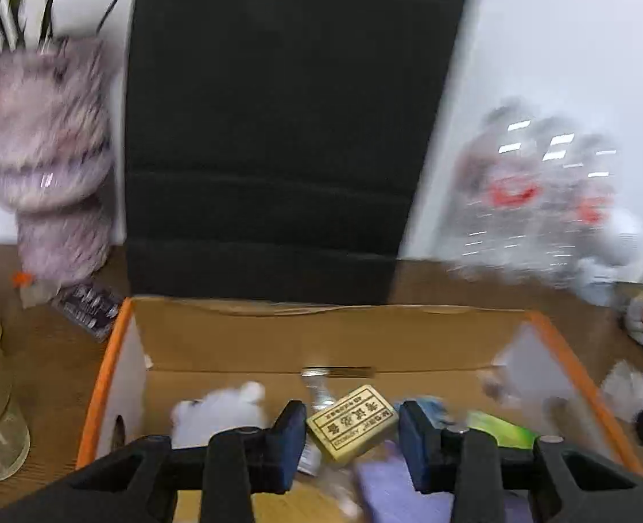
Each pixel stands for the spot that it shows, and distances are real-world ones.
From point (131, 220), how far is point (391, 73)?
9.58 inches

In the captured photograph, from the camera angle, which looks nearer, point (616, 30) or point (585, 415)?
point (585, 415)

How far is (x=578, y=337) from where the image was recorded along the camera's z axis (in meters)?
0.437

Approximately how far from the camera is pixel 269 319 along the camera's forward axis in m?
0.303

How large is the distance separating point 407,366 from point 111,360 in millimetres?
235

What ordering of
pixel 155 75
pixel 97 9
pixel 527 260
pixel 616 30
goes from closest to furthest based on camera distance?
pixel 155 75, pixel 97 9, pixel 616 30, pixel 527 260

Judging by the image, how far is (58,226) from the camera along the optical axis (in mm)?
352

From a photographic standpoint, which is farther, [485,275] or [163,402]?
[485,275]

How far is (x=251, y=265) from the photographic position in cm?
38.1

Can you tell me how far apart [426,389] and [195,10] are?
0.350 metres

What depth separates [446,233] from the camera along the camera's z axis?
0.508 meters

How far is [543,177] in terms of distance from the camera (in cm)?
43.3

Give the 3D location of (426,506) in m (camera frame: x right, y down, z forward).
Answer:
(0.063, 0.151, 0.228)

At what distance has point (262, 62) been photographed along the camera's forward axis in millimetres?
291

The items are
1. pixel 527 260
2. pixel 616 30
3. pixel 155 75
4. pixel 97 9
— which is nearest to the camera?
pixel 155 75

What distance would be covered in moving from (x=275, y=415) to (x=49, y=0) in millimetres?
362

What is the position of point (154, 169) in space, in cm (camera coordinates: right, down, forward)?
(-13.6, -7.7, 32.6)

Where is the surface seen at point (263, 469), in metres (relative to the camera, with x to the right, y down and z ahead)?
(-0.014, 0.047, 0.090)

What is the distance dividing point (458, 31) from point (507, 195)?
20.4 centimetres

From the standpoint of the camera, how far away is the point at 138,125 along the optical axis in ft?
0.997

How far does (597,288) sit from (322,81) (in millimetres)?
475

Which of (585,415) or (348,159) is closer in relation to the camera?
(585,415)

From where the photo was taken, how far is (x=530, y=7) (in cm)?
36.2
